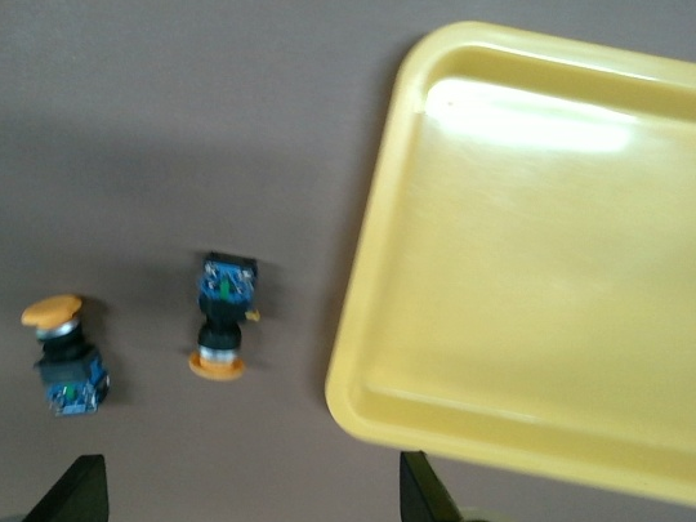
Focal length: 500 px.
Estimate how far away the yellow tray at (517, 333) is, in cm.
30.9
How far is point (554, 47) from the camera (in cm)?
26.6
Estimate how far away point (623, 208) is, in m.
0.314
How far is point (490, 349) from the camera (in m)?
0.347
